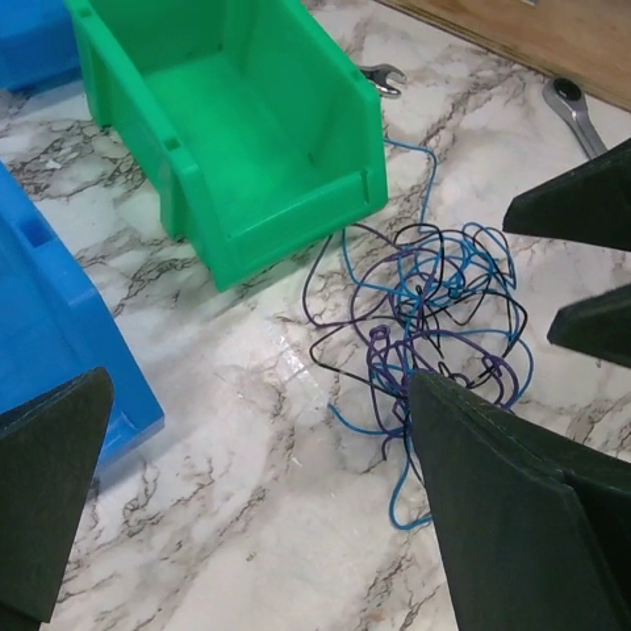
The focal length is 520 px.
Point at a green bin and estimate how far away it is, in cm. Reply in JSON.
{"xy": [245, 112], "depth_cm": 35.0}
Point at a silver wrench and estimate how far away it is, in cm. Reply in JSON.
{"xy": [563, 95], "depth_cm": 42.3}
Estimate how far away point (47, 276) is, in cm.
16.6
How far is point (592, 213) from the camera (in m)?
0.219
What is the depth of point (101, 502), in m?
0.245
